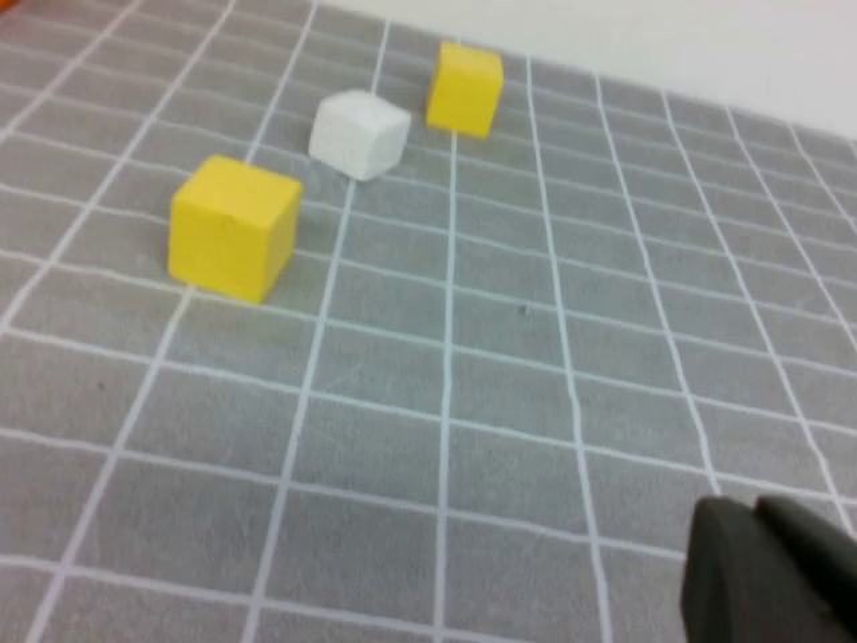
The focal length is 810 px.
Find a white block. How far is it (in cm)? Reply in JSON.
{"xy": [358, 133], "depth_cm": 38.2}
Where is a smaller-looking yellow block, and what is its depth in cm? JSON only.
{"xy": [463, 90], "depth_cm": 45.0}
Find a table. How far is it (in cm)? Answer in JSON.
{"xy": [536, 401], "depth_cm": 31.2}
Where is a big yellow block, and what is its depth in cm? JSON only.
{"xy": [236, 227], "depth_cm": 28.8}
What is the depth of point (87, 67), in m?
0.42
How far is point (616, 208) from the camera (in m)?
0.45
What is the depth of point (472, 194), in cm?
41.8
